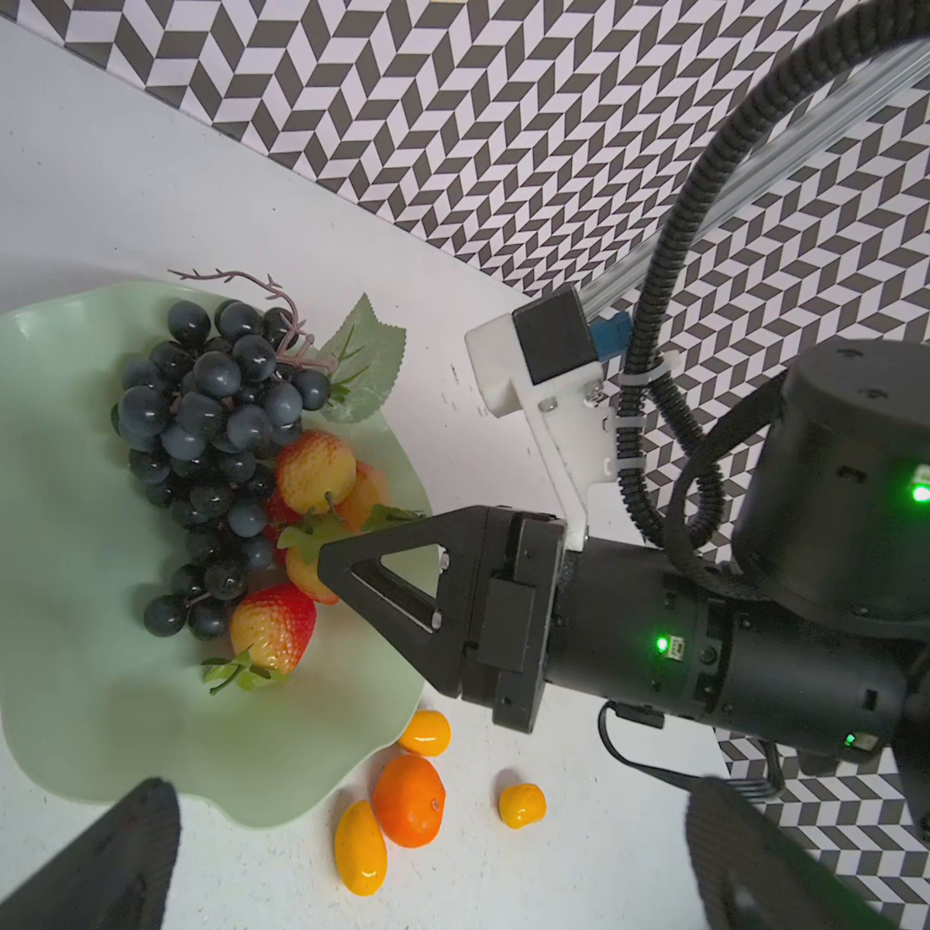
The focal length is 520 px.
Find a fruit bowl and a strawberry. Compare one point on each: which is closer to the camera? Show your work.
Fruit bowl: at (36, 544), depth ≈ 21.4 cm
Strawberry: at (315, 463), depth ≈ 24.0 cm
Depths: 21.4 < 24.0
Closer to the camera: fruit bowl
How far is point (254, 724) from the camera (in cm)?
23.1
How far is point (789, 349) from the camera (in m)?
0.625
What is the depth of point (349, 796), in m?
0.279
